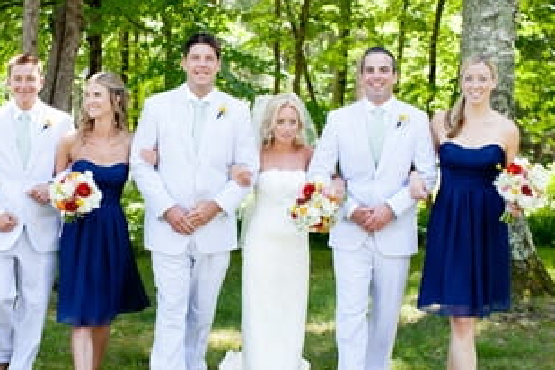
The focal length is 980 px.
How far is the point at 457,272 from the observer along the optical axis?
5146mm

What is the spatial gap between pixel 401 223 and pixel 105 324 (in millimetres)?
1672

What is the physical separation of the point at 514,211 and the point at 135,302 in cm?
205

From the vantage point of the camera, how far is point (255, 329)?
17.9 ft

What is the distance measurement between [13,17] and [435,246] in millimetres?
7288

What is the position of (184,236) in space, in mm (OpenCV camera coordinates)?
(-491, 270, 5147)

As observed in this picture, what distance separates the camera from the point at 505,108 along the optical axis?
7646 mm

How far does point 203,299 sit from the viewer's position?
535 cm

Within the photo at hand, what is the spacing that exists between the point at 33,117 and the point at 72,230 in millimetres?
664

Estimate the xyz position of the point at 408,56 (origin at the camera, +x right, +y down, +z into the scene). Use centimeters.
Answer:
(212, -209, 1622)

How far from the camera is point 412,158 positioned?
5.24 m

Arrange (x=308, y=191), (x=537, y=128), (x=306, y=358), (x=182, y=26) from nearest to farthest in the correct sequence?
(x=308, y=191) < (x=306, y=358) < (x=182, y=26) < (x=537, y=128)

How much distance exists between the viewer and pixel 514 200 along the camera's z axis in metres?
4.97

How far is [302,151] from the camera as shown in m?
5.52

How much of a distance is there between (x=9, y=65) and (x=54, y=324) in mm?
2625

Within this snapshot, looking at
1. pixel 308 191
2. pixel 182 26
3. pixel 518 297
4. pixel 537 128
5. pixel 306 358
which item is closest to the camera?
pixel 308 191

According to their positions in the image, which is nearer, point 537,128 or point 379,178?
point 379,178

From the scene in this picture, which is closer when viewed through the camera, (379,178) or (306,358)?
(379,178)

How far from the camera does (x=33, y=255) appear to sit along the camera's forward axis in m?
5.30

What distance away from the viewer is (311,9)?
14.1 metres

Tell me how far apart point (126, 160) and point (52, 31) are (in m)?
4.58

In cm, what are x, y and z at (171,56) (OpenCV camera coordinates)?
(-105, -127, 966)

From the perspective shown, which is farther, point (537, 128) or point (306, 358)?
point (537, 128)
